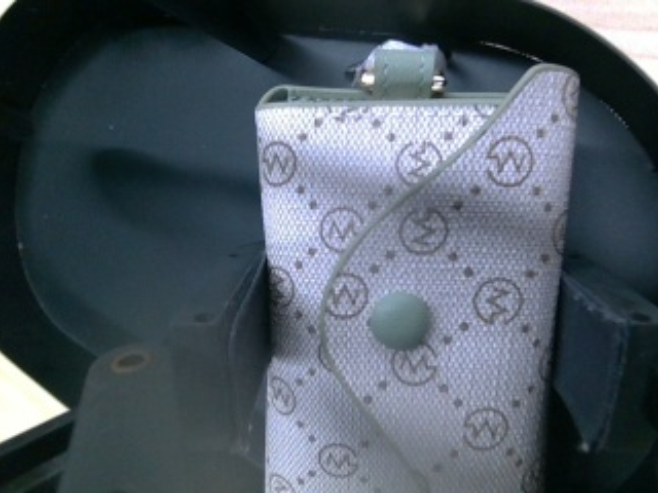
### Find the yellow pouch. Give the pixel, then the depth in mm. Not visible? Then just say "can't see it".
can't see it

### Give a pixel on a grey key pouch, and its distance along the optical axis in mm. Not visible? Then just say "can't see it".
(418, 298), 79 millimeters

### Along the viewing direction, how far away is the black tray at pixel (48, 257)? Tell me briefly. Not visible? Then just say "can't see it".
Roughly 226 millimeters.

